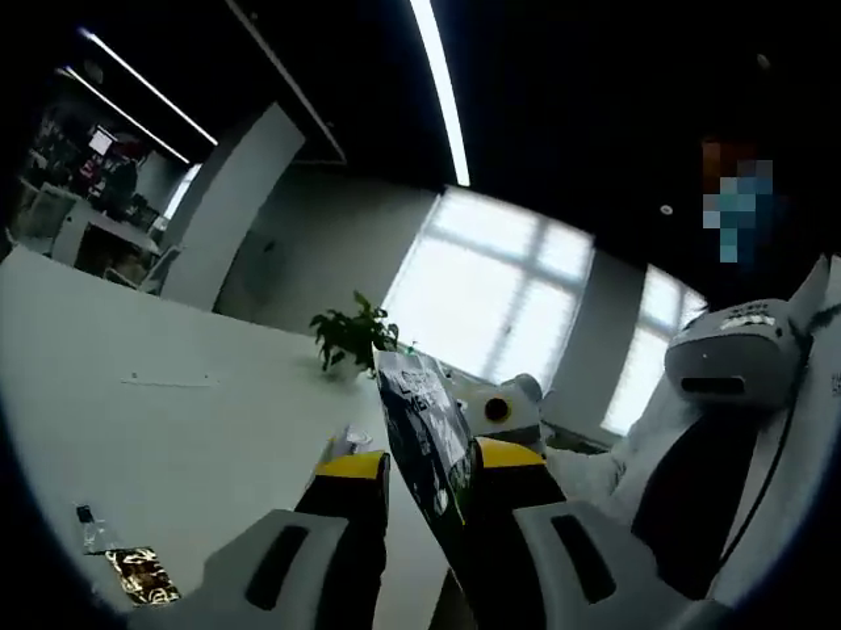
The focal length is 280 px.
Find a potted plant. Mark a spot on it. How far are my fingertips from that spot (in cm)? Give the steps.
Where the fingertips would meet: pixel (421, 421), depth ≈ 12.4 cm
Potted plant: pixel (350, 336), depth ≈ 104.8 cm
Ahead = object depth − fingertip depth = 104.8 − 12.4 = 92.4 cm
Right of the fingertips ≈ -29.6 cm
Down from the fingertips ≈ 3.6 cm
Straight-line distance = √(ahead² + right² + down²) = √(92.4² + (-29.6)² + 3.6²) = 97.1 cm
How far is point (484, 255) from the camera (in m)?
2.680
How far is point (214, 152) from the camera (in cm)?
204.4
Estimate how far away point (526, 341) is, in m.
2.441
